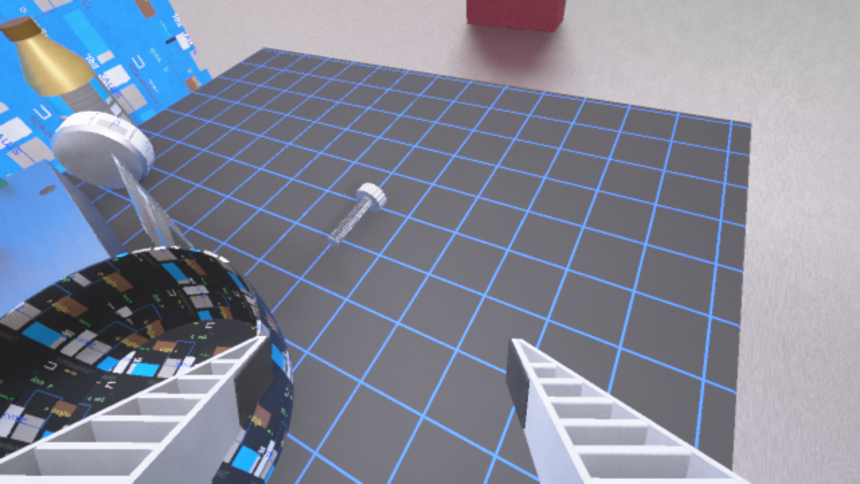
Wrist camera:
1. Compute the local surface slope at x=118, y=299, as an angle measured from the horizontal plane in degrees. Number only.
84
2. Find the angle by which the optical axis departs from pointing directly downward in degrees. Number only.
40
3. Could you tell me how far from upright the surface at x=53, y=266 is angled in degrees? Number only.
90
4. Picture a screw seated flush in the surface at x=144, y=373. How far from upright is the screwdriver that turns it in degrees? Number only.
0
